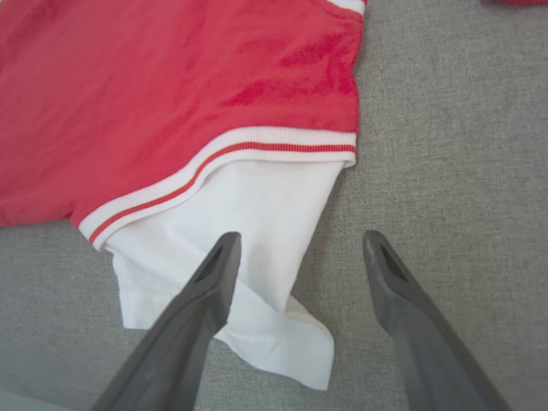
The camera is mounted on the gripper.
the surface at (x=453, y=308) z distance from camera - 11.0 cm
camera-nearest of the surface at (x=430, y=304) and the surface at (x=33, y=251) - the surface at (x=430, y=304)
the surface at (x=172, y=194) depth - 15.8 cm
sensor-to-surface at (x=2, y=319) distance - 21.6 cm
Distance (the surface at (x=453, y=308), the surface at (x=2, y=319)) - 27.1 cm
